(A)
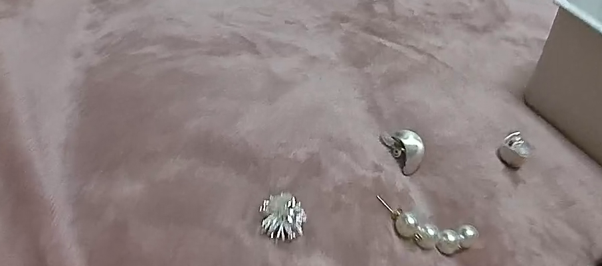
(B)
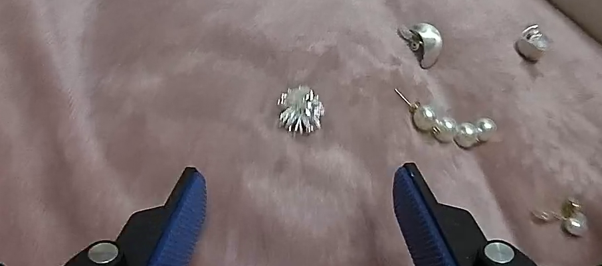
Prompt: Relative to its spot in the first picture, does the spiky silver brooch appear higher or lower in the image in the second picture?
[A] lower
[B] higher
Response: [B] higher

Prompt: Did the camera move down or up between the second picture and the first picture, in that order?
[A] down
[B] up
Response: [B] up

